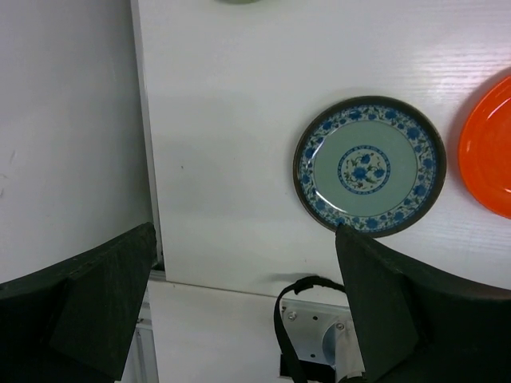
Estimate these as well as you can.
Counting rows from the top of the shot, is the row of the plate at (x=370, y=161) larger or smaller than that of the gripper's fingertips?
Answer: The row number is smaller for the plate at (x=370, y=161).
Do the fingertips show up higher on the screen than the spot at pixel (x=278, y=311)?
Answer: Yes.
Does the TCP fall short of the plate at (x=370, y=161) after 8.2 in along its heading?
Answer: No.
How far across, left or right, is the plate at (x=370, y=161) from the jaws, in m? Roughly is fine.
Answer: Maybe 0.12 m right.
